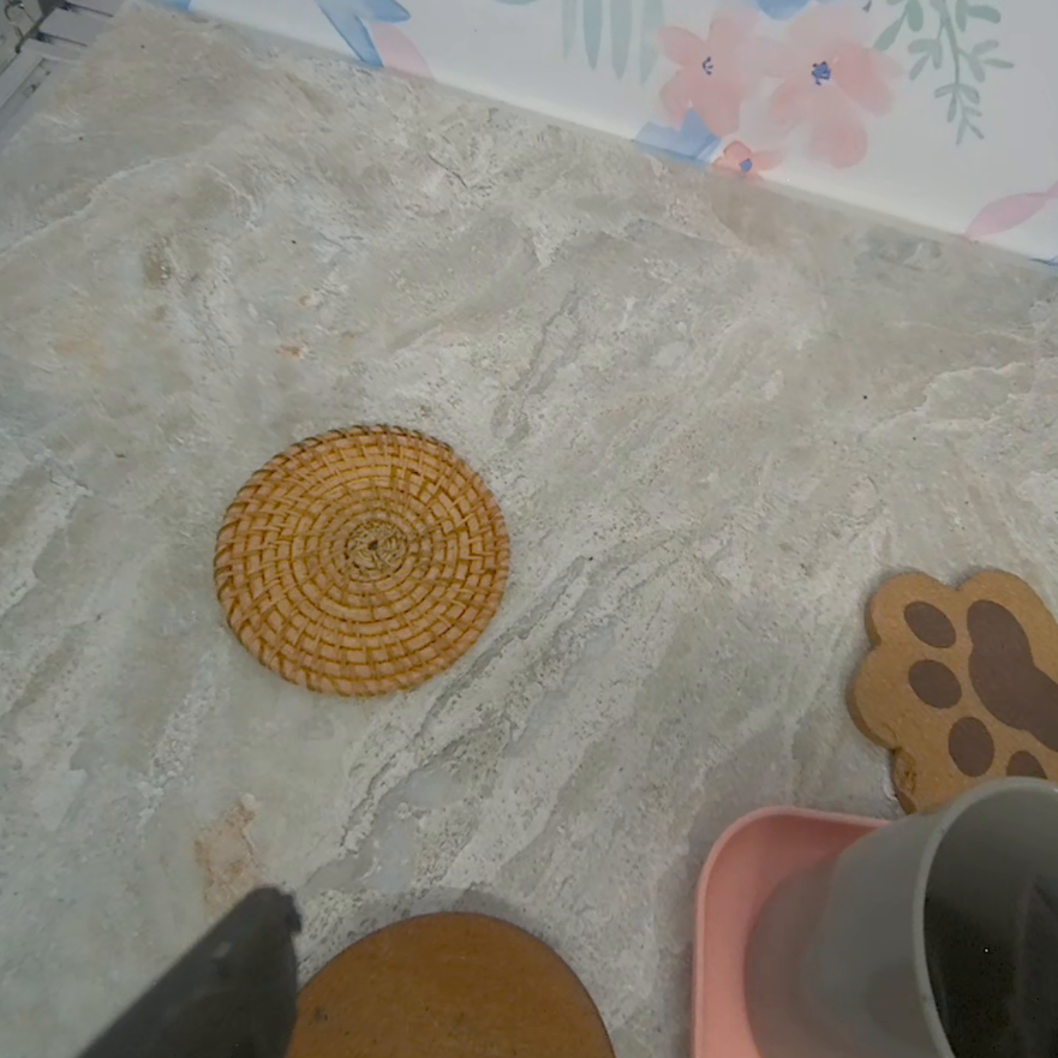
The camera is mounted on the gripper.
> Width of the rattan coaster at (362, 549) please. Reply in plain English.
Looks like 101 millimeters.
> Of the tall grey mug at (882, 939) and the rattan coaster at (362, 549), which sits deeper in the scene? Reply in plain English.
The rattan coaster, it's more distant.
